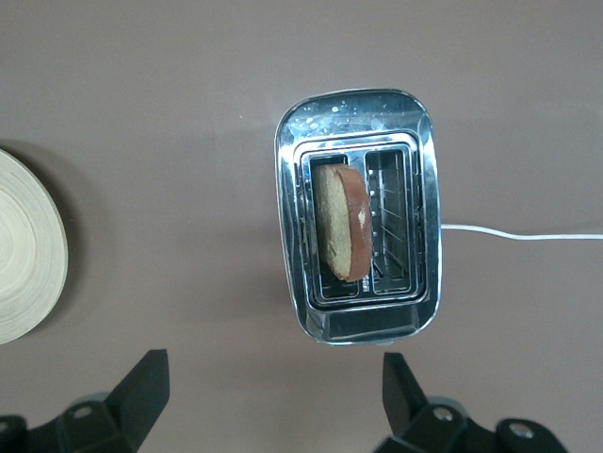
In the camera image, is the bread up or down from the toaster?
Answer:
Down
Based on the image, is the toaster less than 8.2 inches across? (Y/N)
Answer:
Y
